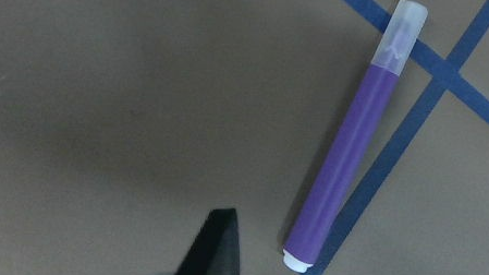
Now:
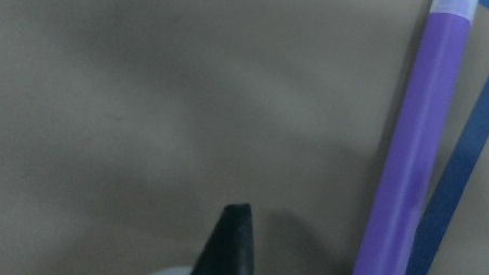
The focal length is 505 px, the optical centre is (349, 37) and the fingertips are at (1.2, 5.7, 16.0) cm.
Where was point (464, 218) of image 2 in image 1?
[374, 211]
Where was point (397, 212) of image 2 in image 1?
[324, 203]
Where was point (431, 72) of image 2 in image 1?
[364, 107]
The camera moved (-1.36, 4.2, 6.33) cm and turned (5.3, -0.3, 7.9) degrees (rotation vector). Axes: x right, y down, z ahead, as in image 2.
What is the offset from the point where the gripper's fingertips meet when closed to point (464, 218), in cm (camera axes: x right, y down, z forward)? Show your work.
Match in image 1: (374, 211)
Lens distortion: small
With the camera's turn undone = (374, 211) rotated by (-5.3, 0.3, -7.9) degrees = (405, 260)
Shift in x = 405 - 464 = -59 px
Pixels from centre = 405 - 349 = 56 px
Depth = (focal length * move right - pixels from centre * move ahead) / shift = (505 * (-1.36) - 56 * 6.33) / (-59) = (-686.8 - 354.48) / (-59) = -1041.28 / (-59) = 17.6 cm
Right of the camera = (x - centre x) * depth / focal length = (464 - 349) * 17.6 / 505 = 4.0 cm
Down from the camera = (y - centre y) * depth / focal length = (218 - 37) * 17.6 / 505 = 6.3 cm
Offset = (right, down, depth) - fingertips = (4.0, 6.3, 17.6) - (1.2, 5.7, 16.0) = (2.8, 0.6, 1.6) cm
If I closed now, would that point be between the fingertips? no
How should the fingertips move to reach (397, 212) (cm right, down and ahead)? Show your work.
Match in image 1: (324, 203)
Lens distortion: small
With the camera's turn undone = (324, 203) rotated by (-5.3, 0.3, -7.9) degrees = (353, 258)
Shift in y = 258 - 212 = 46 px
Pixels from centre = 258 - 37 = 221 px
Depth = (focal length * move down - pixels from centre * move ahead) / shift = (505 * 4.2 - 221 * 6.33) / 46 = (2121 - 1398.93) / 46 = 722.07 / 46 = 15.7 cm
Right of the camera = (x - centre x) * depth / focal length = (397 - 349) * 15.7 / 505 = 1.5 cm
Down from the camera = (y - centre y) * depth / focal length = (212 - 37) * 15.7 / 505 = 5.4 cm
Offset = (right, down, depth) - fingertips = (1.5, 5.4, 15.7) - (1.2, 5.7, 16.0) = (0.3, -0.3, -0.3) cm
If I closed now, would that point be between the fingertips? yes
